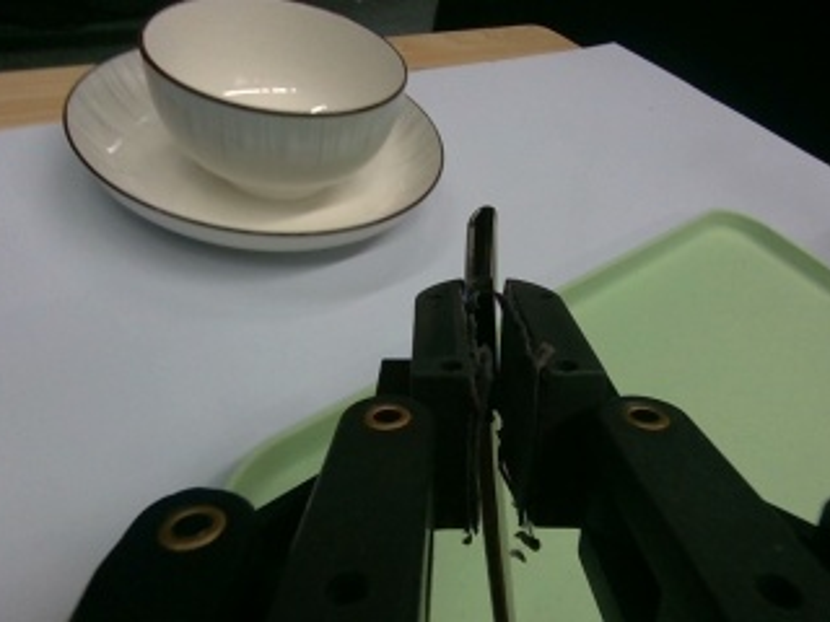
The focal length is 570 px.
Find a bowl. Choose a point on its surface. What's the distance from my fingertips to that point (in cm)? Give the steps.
Where the fingertips would meet: pixel (478, 348), depth: about 11.4 cm
Bowl: pixel (276, 79), depth: about 29.1 cm
Ahead = object depth - fingertip depth = 29.1 - 11.4 = 17.7 cm
Right of the fingertips: about -9.0 cm
Down from the fingertips: about -12.8 cm
Total distance = sqrt(ahead^2 + right^2 + down^2) = sqrt(17.7^2 + (-9.0)^2 + (-12.8)^2) = 23.6 cm
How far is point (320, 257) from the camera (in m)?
0.270
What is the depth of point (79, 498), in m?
0.171
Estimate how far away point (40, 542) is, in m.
0.161
